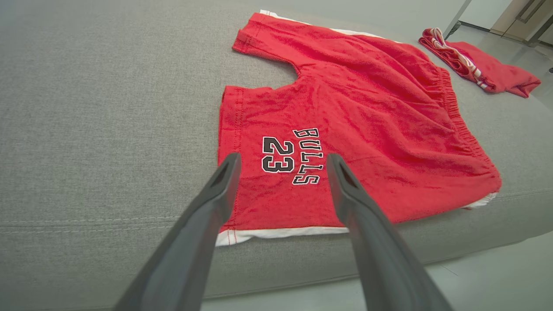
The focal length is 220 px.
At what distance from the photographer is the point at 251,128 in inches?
7.75

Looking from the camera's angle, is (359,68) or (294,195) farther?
(359,68)

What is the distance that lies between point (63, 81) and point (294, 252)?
0.911ft

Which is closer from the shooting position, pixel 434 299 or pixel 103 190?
pixel 434 299

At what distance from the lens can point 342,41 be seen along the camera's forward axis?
27.1 centimetres

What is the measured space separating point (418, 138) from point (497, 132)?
0.591 ft

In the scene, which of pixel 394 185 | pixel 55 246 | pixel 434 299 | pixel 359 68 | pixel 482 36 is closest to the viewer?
pixel 434 299

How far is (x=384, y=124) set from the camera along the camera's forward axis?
0.22m

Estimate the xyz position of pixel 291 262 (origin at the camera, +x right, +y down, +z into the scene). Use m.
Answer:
(0.015, 0.104, 0.209)

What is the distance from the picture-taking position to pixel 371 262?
0.205ft

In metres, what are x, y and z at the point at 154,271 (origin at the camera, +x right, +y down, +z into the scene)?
(-0.033, 0.032, 0.058)

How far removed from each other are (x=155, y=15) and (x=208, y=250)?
0.35 m

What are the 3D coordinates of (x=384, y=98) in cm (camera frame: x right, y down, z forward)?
(12.1, -6.4, 23.6)

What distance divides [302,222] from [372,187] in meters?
0.08

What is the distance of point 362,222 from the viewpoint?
2.76 inches

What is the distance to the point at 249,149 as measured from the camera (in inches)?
7.48

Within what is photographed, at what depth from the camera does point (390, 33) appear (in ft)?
1.44

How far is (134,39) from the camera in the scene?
244 millimetres

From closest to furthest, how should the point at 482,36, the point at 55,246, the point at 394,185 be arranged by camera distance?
1. the point at 55,246
2. the point at 394,185
3. the point at 482,36

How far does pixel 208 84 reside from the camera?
222mm

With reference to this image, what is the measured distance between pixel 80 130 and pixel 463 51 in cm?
62.6

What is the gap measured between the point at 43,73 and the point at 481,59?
68.2 cm

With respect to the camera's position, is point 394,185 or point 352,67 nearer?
point 394,185
